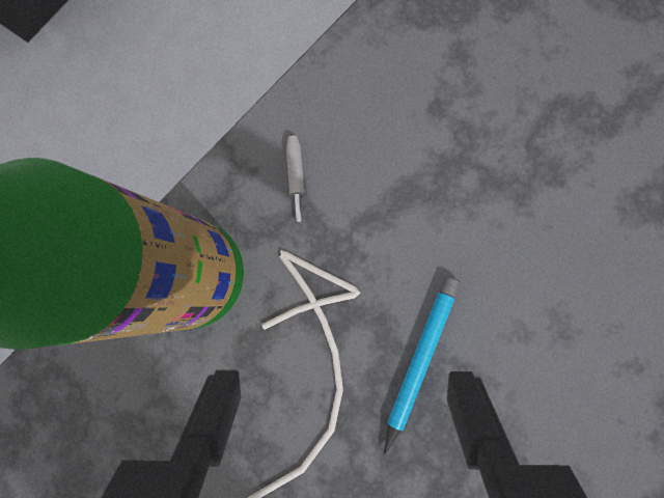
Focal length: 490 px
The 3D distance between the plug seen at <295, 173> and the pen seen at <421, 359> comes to 5 inches.
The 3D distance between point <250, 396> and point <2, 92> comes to 58 inches.
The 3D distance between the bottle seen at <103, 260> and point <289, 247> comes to 6 inches.
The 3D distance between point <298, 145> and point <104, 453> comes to 9 inches.
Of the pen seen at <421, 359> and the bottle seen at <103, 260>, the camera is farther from the pen.
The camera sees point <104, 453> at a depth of 12 inches.
